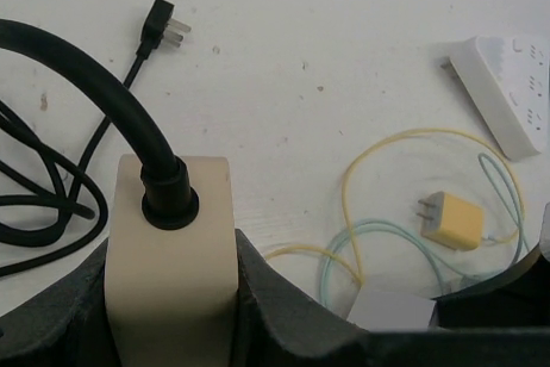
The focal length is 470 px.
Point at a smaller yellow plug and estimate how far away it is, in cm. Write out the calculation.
Location: (454, 222)
Edge pixels: (440, 244), (460, 197)
Apparent size = sqrt((460 - 440)^2 + (244 - 197)^2) = 51 px
Physical size ≈ 4.5 cm
Depth = focal length * physical size / apparent size = 470 * 4.5 / 51 = 41.5 cm
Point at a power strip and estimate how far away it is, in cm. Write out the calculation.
Location: (501, 70)
Edge pixels: (500, 37), (500, 144)
Apparent size = 144 - 37 = 107 px
Physical size ≈ 11.0 cm
Depth = focal length * physical size / apparent size = 470 * 11.0 / 107 = 48.3 cm
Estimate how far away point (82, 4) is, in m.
0.412
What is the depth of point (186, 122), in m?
0.402
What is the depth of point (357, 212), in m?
0.416
